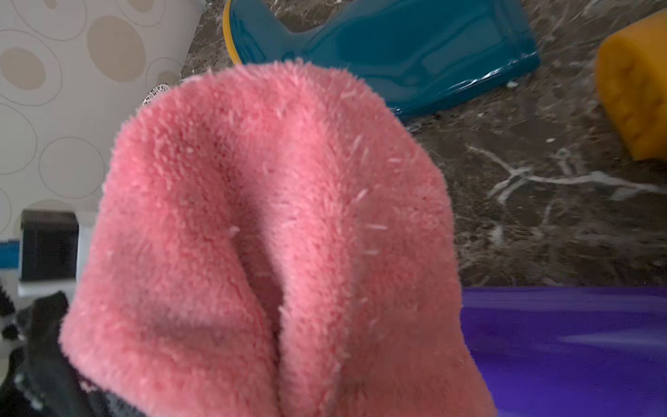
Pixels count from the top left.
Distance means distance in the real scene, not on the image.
<question>need distance point (246, 82) to point (157, 24)</question>
<answer>Approximately 710 millimeters</answer>
<question>Straight-line distance, point (209, 10) to point (188, 40)?</question>
<answer>Approximately 99 millimeters</answer>
<question>Distance of point (157, 24) from the lens?</question>
<answer>Approximately 608 millimeters</answer>
<question>Is point (209, 10) in excess of 400 millimeters from the lens? Return a boolean.</question>
<answer>True</answer>
<question>Which is nearer to us in this shot, point (246, 82) or point (621, 49)?</question>
<answer>Point (246, 82)</answer>
